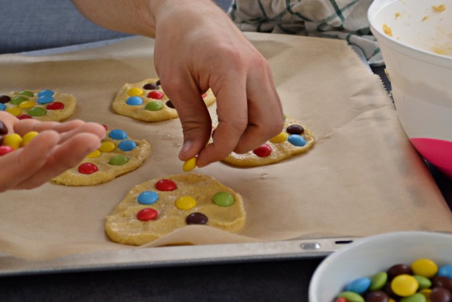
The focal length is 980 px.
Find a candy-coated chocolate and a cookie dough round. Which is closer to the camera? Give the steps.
Candy-coated chocolate: pixel (404, 285), depth ~ 49.0 cm
Cookie dough round: pixel (170, 212), depth ~ 64.9 cm
Depths: 49.0 < 64.9
Answer: candy-coated chocolate
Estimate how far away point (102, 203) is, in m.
0.667
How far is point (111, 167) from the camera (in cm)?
71.0
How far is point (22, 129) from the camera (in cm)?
57.6
